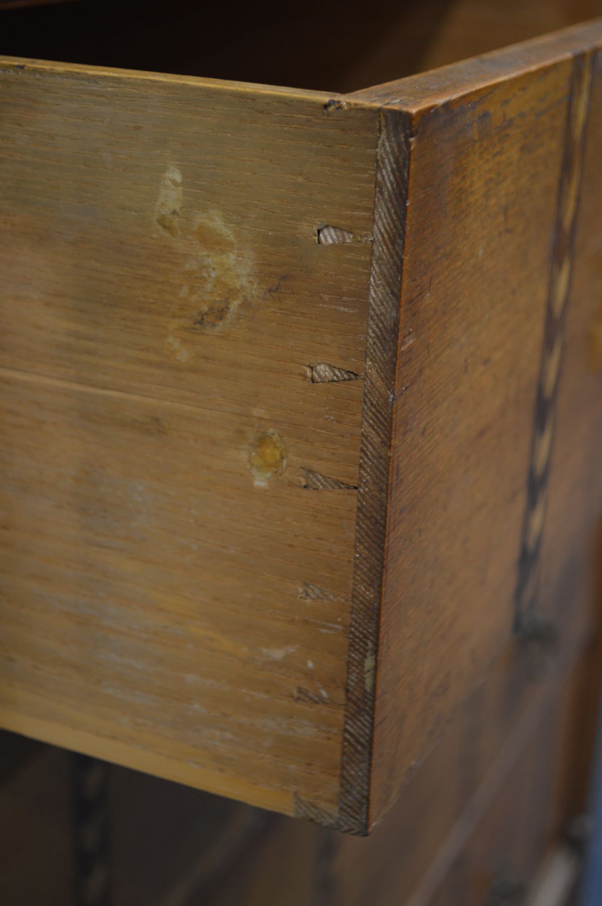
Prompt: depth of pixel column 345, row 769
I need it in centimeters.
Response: Approx. 39.4cm

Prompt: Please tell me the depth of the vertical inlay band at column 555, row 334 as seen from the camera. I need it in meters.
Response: Approx. 0.487m

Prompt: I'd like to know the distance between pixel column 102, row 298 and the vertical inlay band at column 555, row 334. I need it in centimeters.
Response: Approx. 17.2cm

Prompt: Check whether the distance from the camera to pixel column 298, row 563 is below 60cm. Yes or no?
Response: Yes

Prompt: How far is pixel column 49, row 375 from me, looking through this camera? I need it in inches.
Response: Approx. 15.4in

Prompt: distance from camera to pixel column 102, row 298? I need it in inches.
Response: Approx. 14.8in

